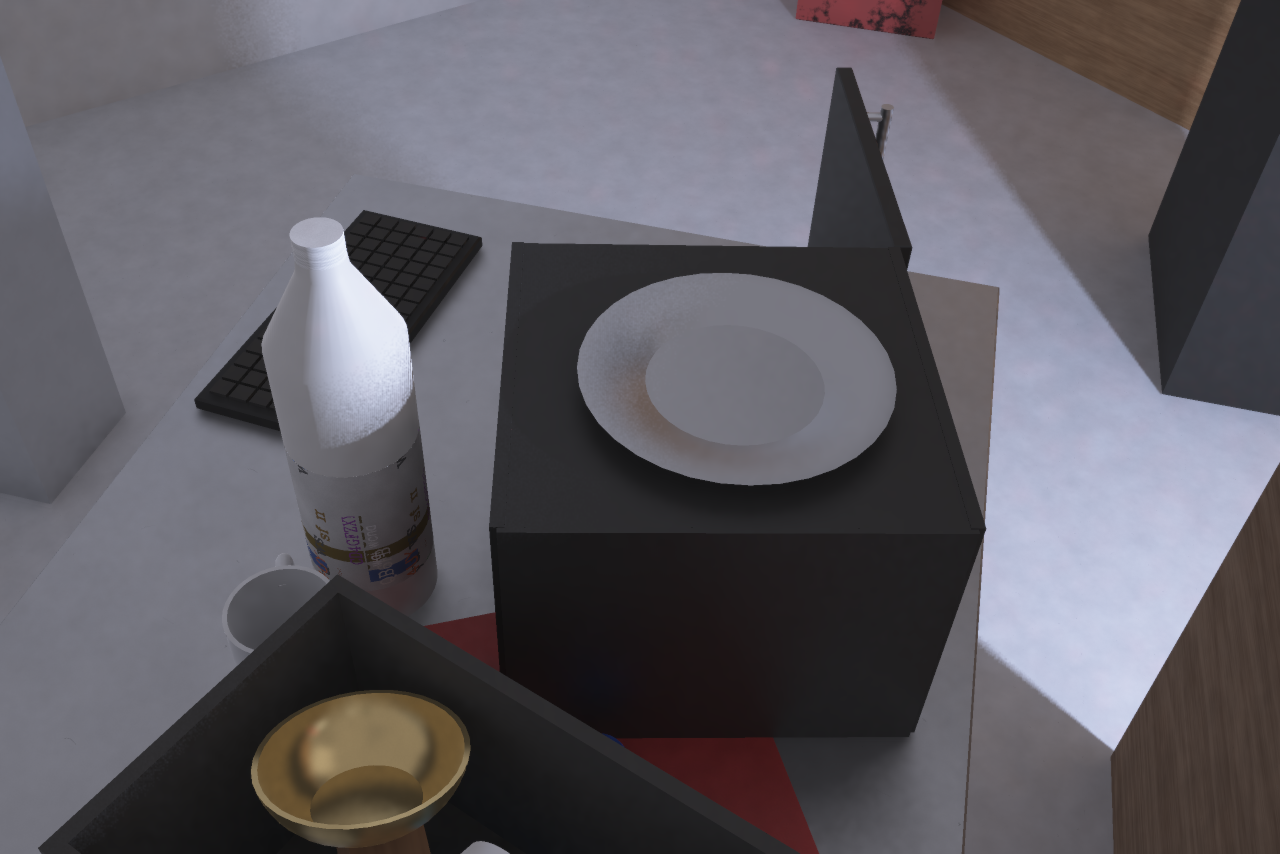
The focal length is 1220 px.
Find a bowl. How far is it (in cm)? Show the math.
Position in the image: (361, 767)
Edges: (258, 794), (469, 742)
Size in the image = sqrt((469 - 258)**2 + (794 - 742)**2) = 217 px
Physical size ~ 10.8 cm
Depth = focal length * physical size / size in the image = 1220 * 10.8 / 217 = 60.7 cm
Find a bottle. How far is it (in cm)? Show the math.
Position in the image: (351, 423)
Edges: (280, 426), (417, 409)
Size in the image = sqrt((417 - 280)**2 + (426 - 409)**2) = 138 px
Physical size ~ 8.4 cm
Depth = focal length * physical size / size in the image = 1220 * 8.4 / 138 = 74.3 cm
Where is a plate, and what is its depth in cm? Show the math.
Position in the image: (736, 379)
Edges: (579, 356), (894, 401)
Size in the image = sqrt((894 - 579)**2 + (401 - 356)**2) = 318 px
Physical size ~ 19.4 cm
Depth = focal length * physical size / size in the image = 1220 * 19.4 / 318 = 74.4 cm
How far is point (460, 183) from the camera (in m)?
2.629
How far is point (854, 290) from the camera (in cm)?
83.7
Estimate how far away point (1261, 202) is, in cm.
192.3
